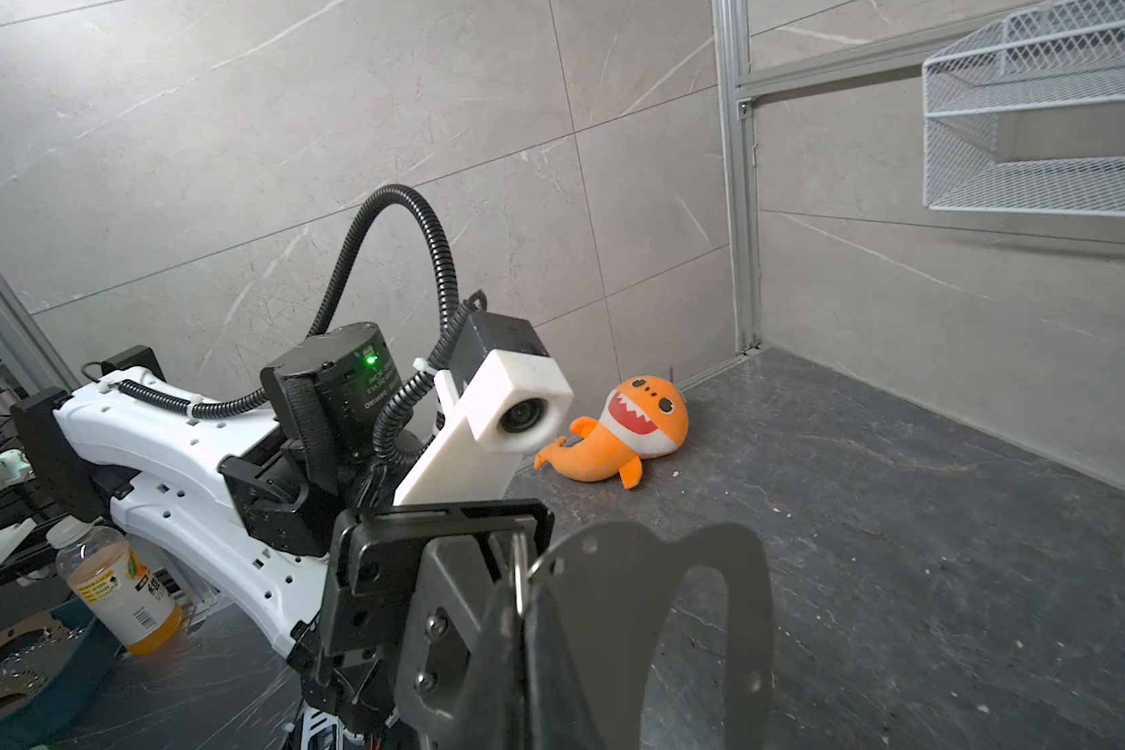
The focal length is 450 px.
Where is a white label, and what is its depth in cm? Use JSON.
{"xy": [123, 593], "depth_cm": 58.5}
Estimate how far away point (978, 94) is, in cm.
40.4
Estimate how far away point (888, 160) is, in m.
0.586
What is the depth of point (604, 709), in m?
0.085
